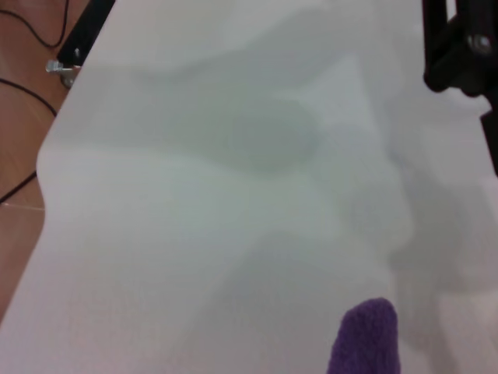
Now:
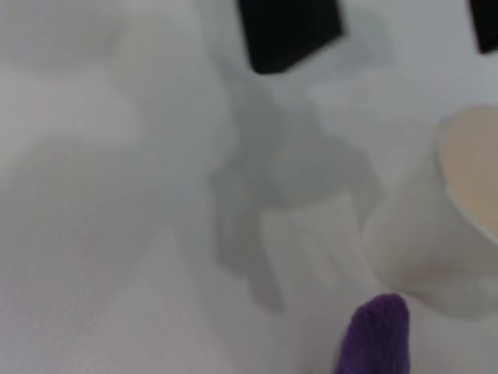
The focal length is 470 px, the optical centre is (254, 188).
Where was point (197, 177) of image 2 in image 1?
[389, 261]
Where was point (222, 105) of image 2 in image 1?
[408, 198]
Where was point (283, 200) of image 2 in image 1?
[470, 288]
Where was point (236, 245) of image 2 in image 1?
[427, 327]
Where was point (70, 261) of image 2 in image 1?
[291, 325]
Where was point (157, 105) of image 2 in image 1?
[353, 197]
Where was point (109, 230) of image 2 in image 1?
[319, 302]
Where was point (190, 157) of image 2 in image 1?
[383, 243]
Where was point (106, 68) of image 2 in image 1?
[312, 167]
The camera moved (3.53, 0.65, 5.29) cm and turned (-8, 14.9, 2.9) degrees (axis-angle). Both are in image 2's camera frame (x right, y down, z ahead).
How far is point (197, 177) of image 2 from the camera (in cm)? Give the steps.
Match in image 1: (389, 261)
Lens distortion: small
Corrected for the turn = (389, 261) rotated by (8, -14.9, -2.9) degrees = (264, 189)
Disparity in x = 264 - 197 = 67 px
Pixels from centre = 264 - 254 = 10 px
Depth = (focal length * move right - pixels from centre * move ahead) / disparity = (470 * 3.53 - 10 * 5.29) / 67 = (1659.1 - 52.9) / 67 = 1606.2 / 67 = 24.0 cm
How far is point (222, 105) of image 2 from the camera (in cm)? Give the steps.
Match in image 1: (408, 198)
Lens distortion: small
Corrected for the turn = (408, 198) rotated by (8, -14.9, -2.9) degrees = (280, 128)
Disparity in x = 280 - 222 = 58 px
Pixels from centre = 280 - 254 = 26 px
Depth = (focal length * move right - pixels from centre * move ahead) / disparity = (470 * 3.53 - 26 * 5.29) / 58 = (1659.1 - 137.54) / 58 = 1521.56 / 58 = 26.2 cm
